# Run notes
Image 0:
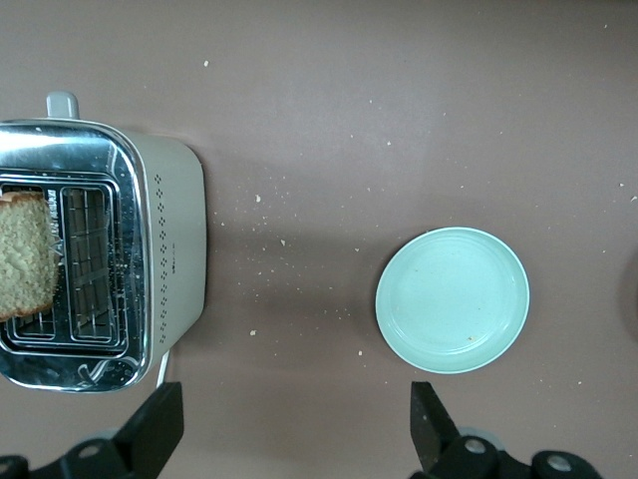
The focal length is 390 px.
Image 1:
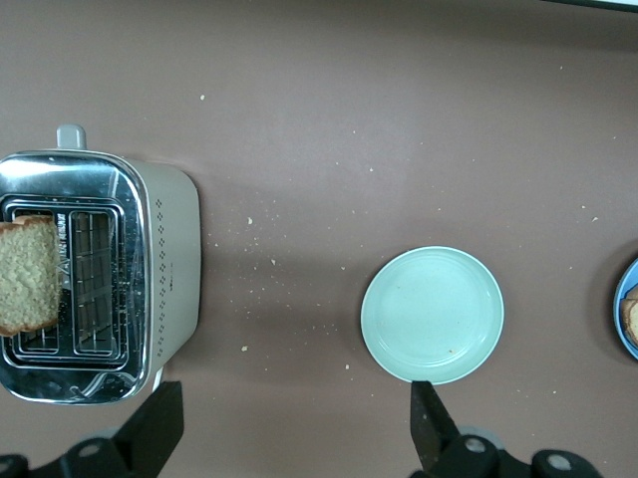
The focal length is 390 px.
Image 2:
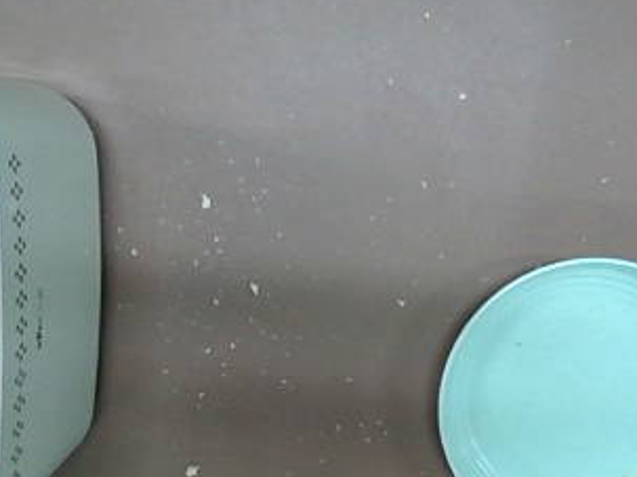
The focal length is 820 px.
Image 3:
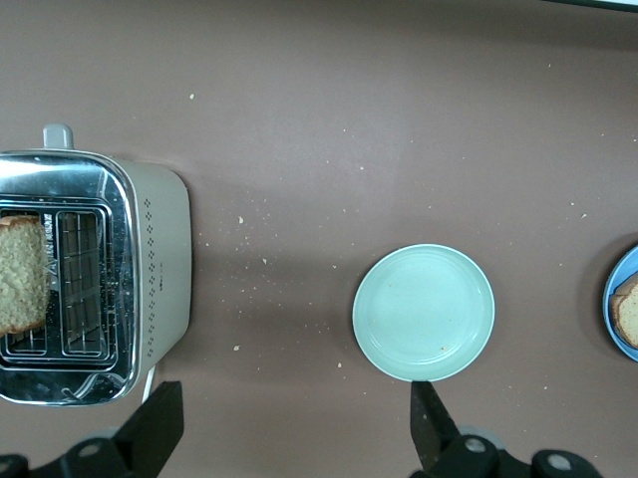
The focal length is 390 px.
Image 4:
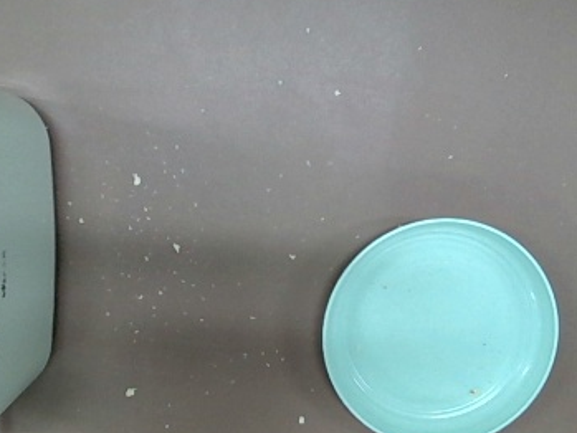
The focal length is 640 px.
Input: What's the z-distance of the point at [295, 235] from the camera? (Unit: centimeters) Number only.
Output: 54.4
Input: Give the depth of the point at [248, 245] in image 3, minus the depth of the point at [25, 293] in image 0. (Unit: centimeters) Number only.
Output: 20.8
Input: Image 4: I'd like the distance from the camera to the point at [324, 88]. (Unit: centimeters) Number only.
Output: 53.1
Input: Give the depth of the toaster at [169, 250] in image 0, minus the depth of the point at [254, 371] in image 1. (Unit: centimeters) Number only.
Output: -18.3
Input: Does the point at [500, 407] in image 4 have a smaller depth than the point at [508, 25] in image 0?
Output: Nope.
